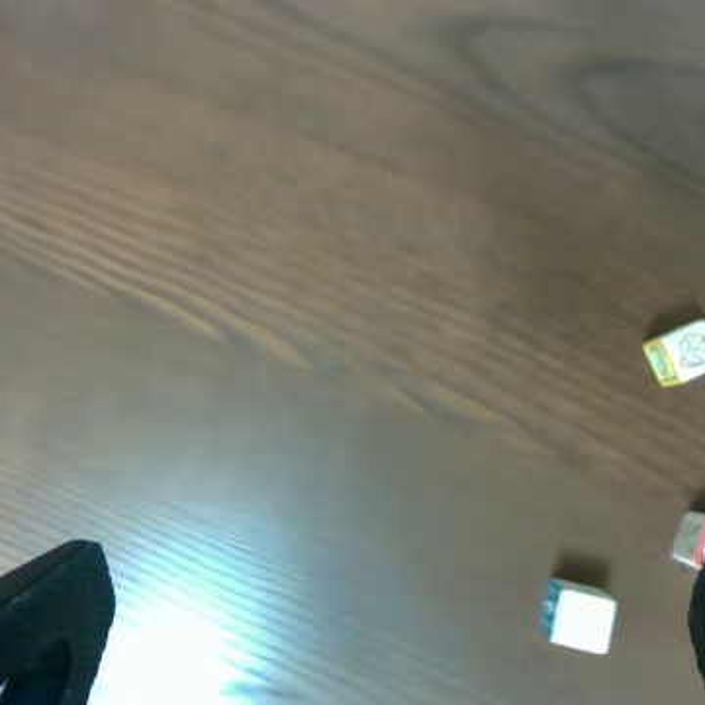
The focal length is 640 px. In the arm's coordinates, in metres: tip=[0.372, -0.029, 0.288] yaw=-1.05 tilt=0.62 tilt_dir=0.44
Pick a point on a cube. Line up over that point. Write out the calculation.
Cube: at (580, 608)
Where the gripper would land: (366, 486)
Gap right in the picture ≈ 0.120 m
Gap up in the picture ≈ -0.066 m
Picture right, in the arm's axes = (cos(yaw), sin(yaw)) = (cos(-1.05), sin(-1.05)) = (0.498, -0.867)
Picture up, in the arm's axes = (-sin(yaw), cos(yaw)) = (0.867, 0.498)
Move = gap right · picture right + gap up · picture up = 0.120 · (0.498, -0.867) + (-0.066) · (0.867, 0.498) = (0.003, -0.137) m
Target = tip + move = (0.372, -0.029) + (0.003, -0.137) = (0.375, -0.166) m
Distance to move = √(0.003² + (-0.137)²) = 0.137 m
Already lined up (within 0.02 m)? 0.137 ≥ 0.02, so no
